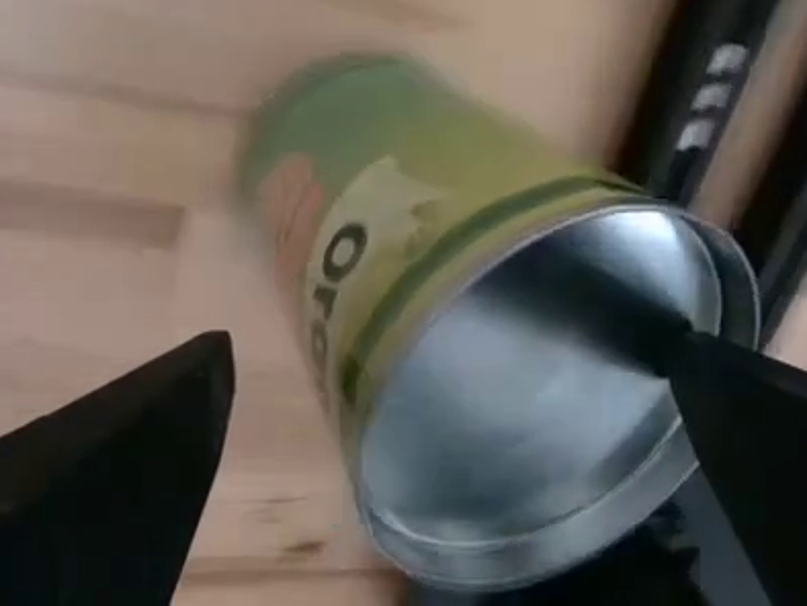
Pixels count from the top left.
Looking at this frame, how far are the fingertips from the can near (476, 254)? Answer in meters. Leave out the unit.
0.022

